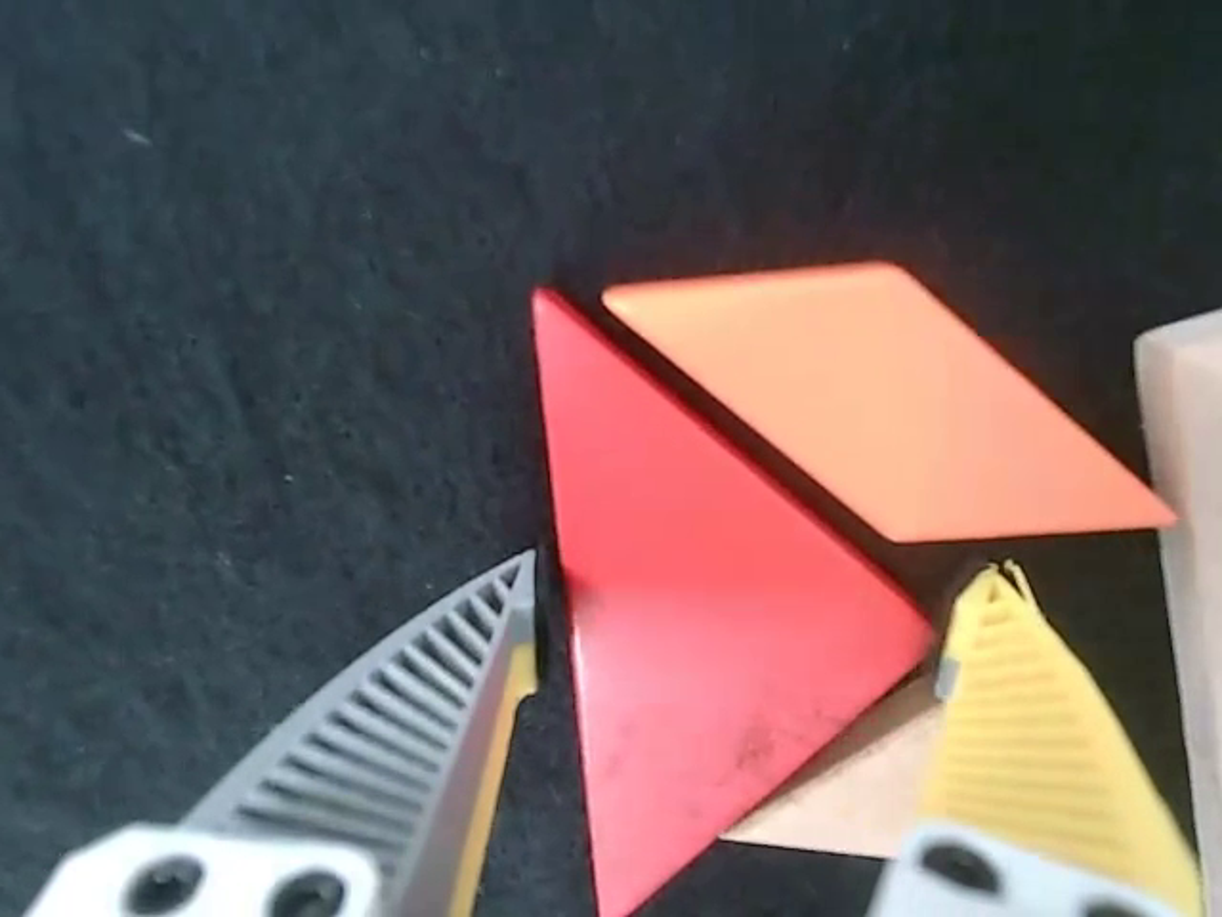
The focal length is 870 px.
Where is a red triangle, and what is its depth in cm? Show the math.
Pixel: (705, 633)
Endpoints: (571, 604), (876, 570)
Apparent size = √((876 − 571)² + (604 − 570)²) = 307 px
Physical size ≈ 3.8 cm
Distance from the camera = focal length × physical size ÷ apparent size = 870 × 3.8 ÷ 307 = 10.8 cm
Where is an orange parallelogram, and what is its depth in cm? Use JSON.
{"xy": [877, 402], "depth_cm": 10.3}
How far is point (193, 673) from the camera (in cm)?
12.5
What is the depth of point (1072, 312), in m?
0.104
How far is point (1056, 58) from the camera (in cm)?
9.6
